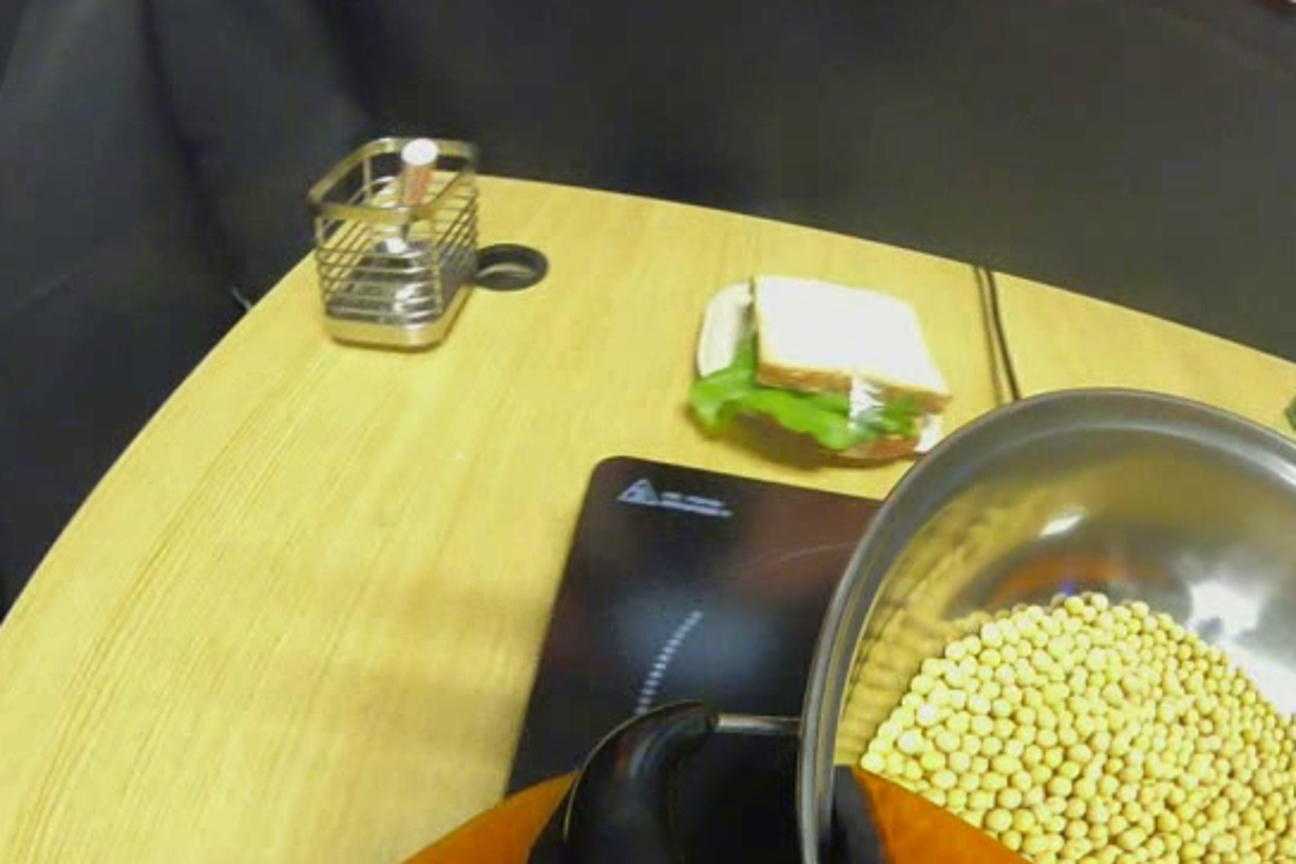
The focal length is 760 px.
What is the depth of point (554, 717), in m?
0.224
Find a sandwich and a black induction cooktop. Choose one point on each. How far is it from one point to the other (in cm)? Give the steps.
Sandwich: pixel (815, 359), depth ≈ 40.3 cm
Black induction cooktop: pixel (731, 581), depth ≈ 27.6 cm
Difference in the image plane ≈ 12.2 cm
Depth difference = 40.3 - 27.6 = 12.7 cm
Distance = sqrt(difference in the image plane^2 + depth difference^2) = sqrt(12.2^2 + 12.7^2) = 17.6 cm
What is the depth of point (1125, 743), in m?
0.200
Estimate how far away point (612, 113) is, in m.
0.593
